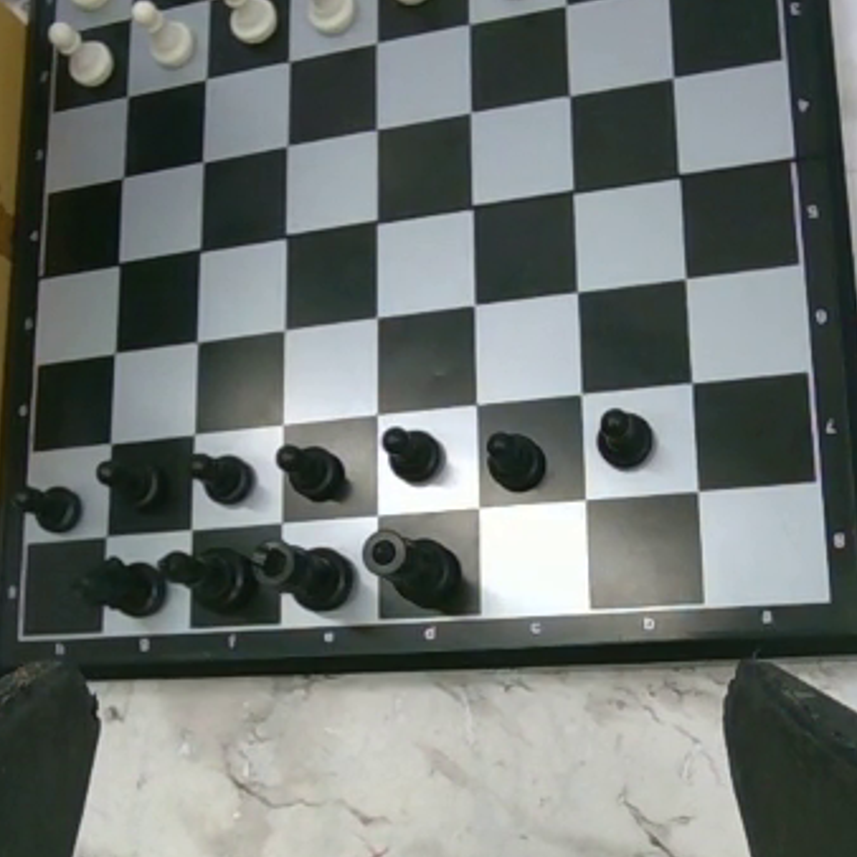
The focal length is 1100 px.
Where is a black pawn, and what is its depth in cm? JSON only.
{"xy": [513, 452], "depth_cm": 31.2}
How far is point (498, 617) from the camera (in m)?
0.317
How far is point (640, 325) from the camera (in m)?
0.320
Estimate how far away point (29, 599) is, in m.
0.366
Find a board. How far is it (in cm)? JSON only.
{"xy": [462, 221], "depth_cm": 34.2}
